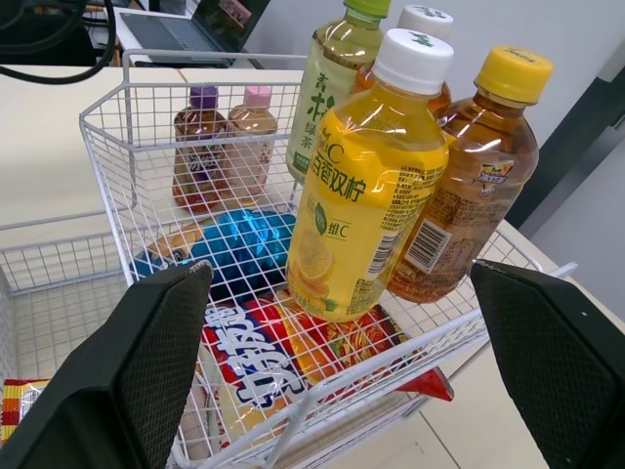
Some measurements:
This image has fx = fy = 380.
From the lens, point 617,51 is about 62.5 cm away.
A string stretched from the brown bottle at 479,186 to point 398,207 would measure 7.0 cm.
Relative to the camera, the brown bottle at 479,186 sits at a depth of 21.1 cm.
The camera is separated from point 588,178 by 72.2 cm.
